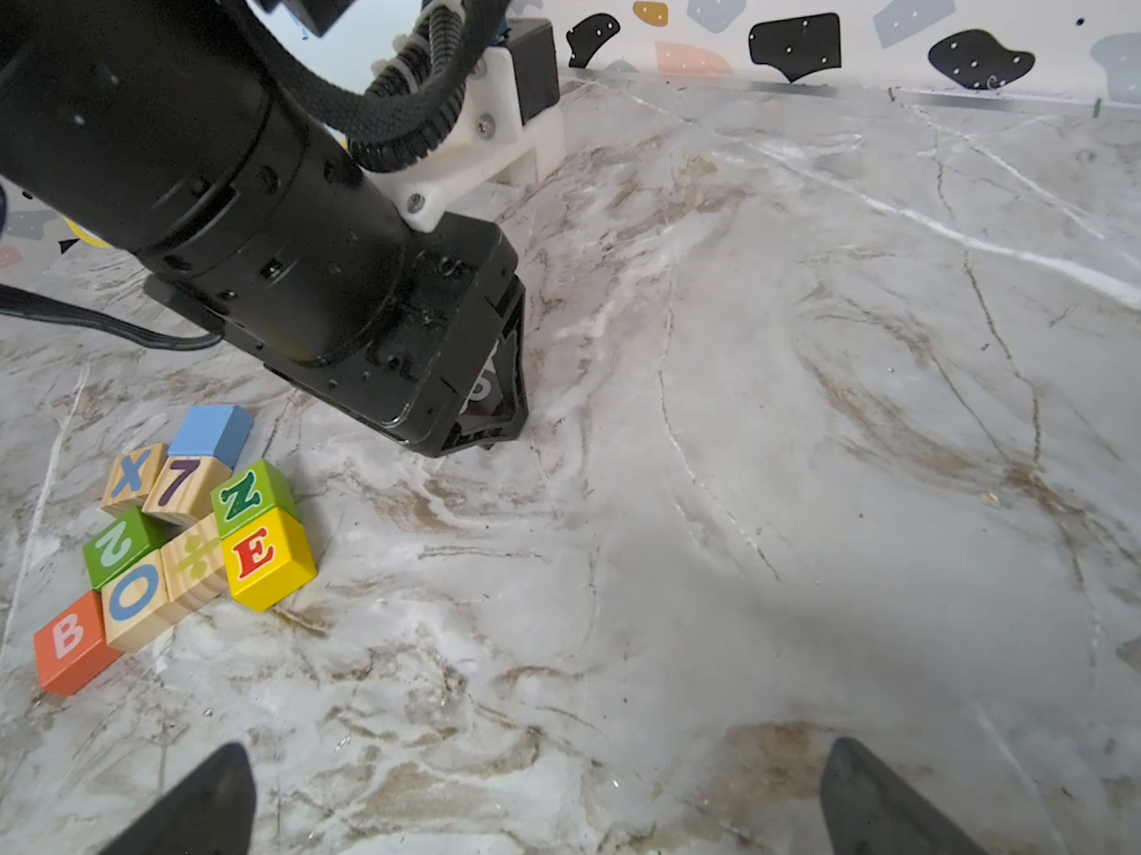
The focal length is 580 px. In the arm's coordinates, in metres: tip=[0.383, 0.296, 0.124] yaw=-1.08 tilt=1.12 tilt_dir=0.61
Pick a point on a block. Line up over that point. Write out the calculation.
Block: pixel (74, 651)
Going straight down, the gripper lands at: (624, 831)
Error right in the image ≈ -0.226 m
Error up in the image ≈ 0.062 m
Image right, in the arm's axes = (cos(yaw), sin(yaw)) = (cos(-1.08), sin(-1.08)) = (0.471, -0.882)
Image up, in the arm's axes = (-sin(yaw), cos(yaw)) = (0.882, 0.471)
Move = error right × image right + error up × image up = -0.226 × (0.471, -0.882) + 0.062 × (0.882, 0.471) = (-0.052, 0.229) m
Target = tip + move = (0.383, 0.296) + (-0.052, 0.229) = (0.331, 0.525) m
Distance to move = √((-0.052)² + 0.229²) = 0.235 m
Lined up before the move (within 0.02 m)? 0.235 ≥ 0.02, so no
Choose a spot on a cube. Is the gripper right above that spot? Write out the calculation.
Cube: pixel (217, 427)
Going straight down, the gripper lands at: (624, 831)
Error right in the image ≈ -0.191 m
Error up in the image ≈ 0.164 m
Image right, in the arm's axes = (cos(yaw), sin(yaw)) = (cos(-1.08), sin(-1.08)) = (0.471, -0.882)
Image up, in the arm's axes = (-sin(yaw), cos(yaw)) = (0.882, 0.471)
Move = error right × image right + error up × image up = -0.191 × (0.471, -0.882) + 0.164 × (0.882, 0.471) = (0.055, 0.246) m
Target = tip + move = (0.383, 0.296) + (0.055, 0.246) = (0.438, 0.542) m
Distance to move = √(0.055² + 0.246²) = 0.252 m
Lined up (within 0.02 m)? 0.252 ≥ 0.02, so no
